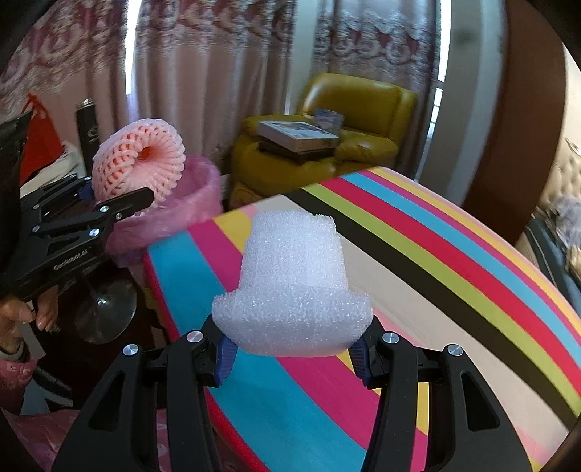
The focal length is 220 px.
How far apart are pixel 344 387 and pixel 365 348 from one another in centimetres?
13.0

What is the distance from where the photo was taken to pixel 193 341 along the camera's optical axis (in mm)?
75

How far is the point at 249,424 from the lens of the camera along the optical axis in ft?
0.453

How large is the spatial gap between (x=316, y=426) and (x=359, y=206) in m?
0.361

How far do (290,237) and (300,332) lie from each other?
0.048 metres

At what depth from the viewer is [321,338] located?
81 millimetres

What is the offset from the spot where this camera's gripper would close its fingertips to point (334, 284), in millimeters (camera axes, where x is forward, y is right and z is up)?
(-33, 17, 18)

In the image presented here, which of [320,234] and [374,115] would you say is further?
[374,115]

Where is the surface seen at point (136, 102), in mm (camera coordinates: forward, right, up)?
(753, -777, 688)

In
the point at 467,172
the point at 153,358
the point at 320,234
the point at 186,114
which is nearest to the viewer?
the point at 153,358

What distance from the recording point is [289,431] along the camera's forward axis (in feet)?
0.447

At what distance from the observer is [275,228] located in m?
0.116

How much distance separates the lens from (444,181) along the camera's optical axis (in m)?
1.425

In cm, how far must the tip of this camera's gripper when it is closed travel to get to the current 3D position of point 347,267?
17.2

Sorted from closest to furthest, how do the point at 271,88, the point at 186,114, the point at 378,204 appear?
the point at 378,204 → the point at 186,114 → the point at 271,88

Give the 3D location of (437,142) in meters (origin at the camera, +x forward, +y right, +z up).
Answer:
(1.340, 1.103, 0.750)

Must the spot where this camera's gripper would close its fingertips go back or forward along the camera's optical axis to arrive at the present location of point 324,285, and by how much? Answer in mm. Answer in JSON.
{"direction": "back", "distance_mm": 35}

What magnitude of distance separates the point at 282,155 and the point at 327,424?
4.012ft

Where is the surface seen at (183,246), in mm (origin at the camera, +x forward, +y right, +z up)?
(286, -151, -8)

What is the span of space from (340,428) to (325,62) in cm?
238.3

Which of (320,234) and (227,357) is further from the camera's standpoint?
(320,234)

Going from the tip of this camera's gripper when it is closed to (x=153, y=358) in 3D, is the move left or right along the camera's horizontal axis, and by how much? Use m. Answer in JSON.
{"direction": "left", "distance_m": 0.057}

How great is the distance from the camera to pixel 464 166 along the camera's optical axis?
1.233m

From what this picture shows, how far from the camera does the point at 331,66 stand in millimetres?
1630

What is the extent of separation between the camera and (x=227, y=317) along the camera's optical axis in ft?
0.257

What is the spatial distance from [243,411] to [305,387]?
0.193 feet

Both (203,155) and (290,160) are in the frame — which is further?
(203,155)
